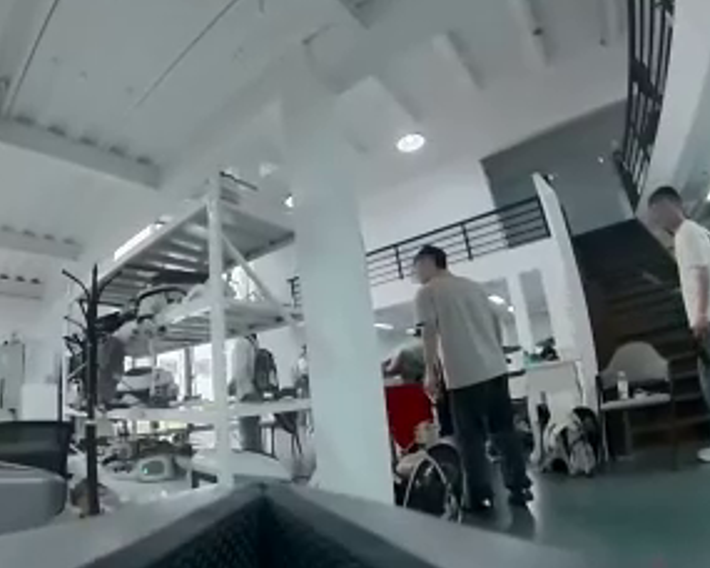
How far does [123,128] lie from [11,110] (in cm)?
70.4

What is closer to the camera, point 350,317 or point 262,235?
point 350,317

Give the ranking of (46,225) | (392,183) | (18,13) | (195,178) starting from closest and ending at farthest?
1. (18,13)
2. (195,178)
3. (46,225)
4. (392,183)

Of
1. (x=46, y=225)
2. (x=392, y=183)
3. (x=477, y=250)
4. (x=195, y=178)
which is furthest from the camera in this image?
(x=392, y=183)

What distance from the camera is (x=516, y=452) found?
1811 millimetres

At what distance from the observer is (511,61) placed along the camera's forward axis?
5539mm

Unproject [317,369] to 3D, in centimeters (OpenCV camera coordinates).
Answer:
(-14.0, 33.6, 143.9)

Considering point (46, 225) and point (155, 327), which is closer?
point (155, 327)

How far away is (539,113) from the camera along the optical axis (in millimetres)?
5886

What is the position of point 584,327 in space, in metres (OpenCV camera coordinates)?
(1.599, 0.291, 2.507)

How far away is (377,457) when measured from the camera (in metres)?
1.40

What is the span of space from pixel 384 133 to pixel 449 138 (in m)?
1.16

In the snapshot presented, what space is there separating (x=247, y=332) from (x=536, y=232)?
5.39 meters

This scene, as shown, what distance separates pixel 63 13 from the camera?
114.0 centimetres

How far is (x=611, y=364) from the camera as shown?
2.28m

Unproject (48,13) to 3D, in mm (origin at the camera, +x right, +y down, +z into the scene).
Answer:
(-1291, -1246, 1103)

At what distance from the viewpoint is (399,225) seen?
7.05m

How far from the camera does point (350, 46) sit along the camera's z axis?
1604 millimetres

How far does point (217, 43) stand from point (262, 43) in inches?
8.88

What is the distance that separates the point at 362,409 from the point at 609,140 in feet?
20.94

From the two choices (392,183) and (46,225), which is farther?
(392,183)

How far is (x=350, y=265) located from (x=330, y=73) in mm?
968

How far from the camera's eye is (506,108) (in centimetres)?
611.8
